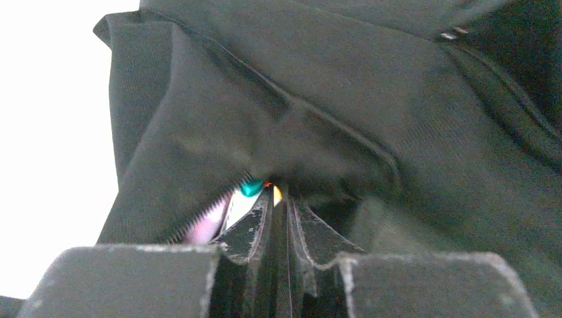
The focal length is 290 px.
Tell me how far into the scene the spot at <333, 77> sits, measured from the camera. (in cm) Return JSON.
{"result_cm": 14.0}

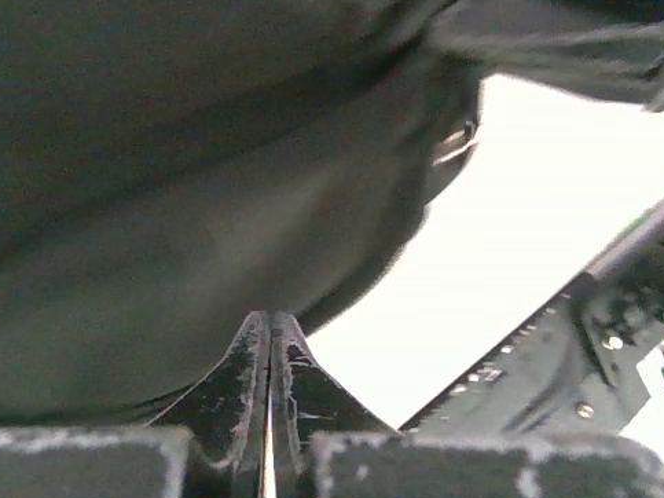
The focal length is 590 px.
Tell me how far into the scene the spot at <109, 373> sits, measured from the camera. (in cm) Return JSON.
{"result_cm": 27.0}

